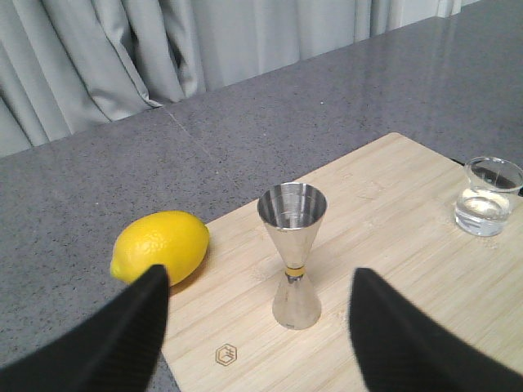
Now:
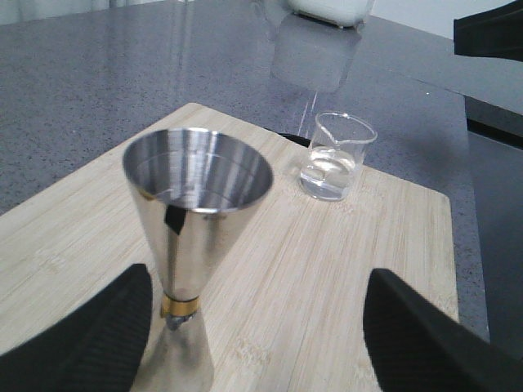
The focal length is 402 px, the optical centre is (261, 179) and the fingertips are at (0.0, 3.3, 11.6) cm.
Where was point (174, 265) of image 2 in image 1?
[282, 250]
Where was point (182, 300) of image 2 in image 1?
[291, 267]
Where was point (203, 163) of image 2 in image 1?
[299, 200]
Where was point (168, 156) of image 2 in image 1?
[282, 197]
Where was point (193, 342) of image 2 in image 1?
[301, 292]
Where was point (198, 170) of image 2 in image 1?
[299, 203]
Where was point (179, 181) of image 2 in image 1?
[289, 208]
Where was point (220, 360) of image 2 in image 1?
[325, 313]
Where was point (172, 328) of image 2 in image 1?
[290, 283]
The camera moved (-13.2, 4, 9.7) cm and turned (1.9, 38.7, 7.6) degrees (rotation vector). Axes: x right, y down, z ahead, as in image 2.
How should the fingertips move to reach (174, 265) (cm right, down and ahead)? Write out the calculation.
Same point in image 1: (282, 250)
Lens distortion: small
Without the rotation = (282, 250) rotated by (-1.9, -38.7, -7.6) degrees = (-14, 299)
Parallax in x = -14 - 174 = -188 px
Pixels from centre = -14 - 261 = -275 px
Depth = (focal length * move right - pixels from centre * move ahead) / parallax = (402 * (-13.2) - (-275) * 9.7) / (-188) = (-5306.4 - (-2667.5)) / (-188) = -2638.9 / (-188) = 14.0 cm
Right of the camera = (x - centre x) * depth / focal length = (174 - 261) * 14.0 / 402 = -3.0 cm
Down from the camera = (y - centre y) * depth / focal length = (265 - 179) * 14.0 / 402 = 3.0 cm
From the fingertips = (right, down, depth) - fingertips = (-3.0, 3.0, 14.0) - (0.0, 3.3, 11.6) = (-3.0, -0.3, 2.4) cm
Is that point where the fingertips would close? no
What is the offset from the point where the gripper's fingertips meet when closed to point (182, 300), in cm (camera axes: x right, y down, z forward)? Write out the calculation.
Same point in image 1: (291, 267)
Lens distortion: small
Without the rotation = (291, 267) rotated by (-1.9, -38.7, -7.6) degrees = (2, 316)
Parallax in x = 2 - 182 = -180 px
Pixels from centre = 2 - 261 = -259 px
Depth = (focal length * move right - pixels from centre * move ahead) / parallax = (402 * (-13.2) - (-259) * 9.7) / (-180) = (-5306.4 - (-2512.3)) / (-180) = -2794.1 / (-180) = 15.5 cm
Right of the camera = (x - centre x) * depth / focal length = (182 - 261) * 15.5 / 402 = -3.0 cm
Down from the camera = (y - centre y) * depth / focal length = (300 - 179) * 15.5 / 402 = 4.7 cm
From the fingertips = (right, down, depth) - fingertips = (-3.0, 4.7, 15.5) - (0.0, 3.3, 11.6) = (-3.0, 1.4, 3.9) cm
Is that point where the fingertips would close? no
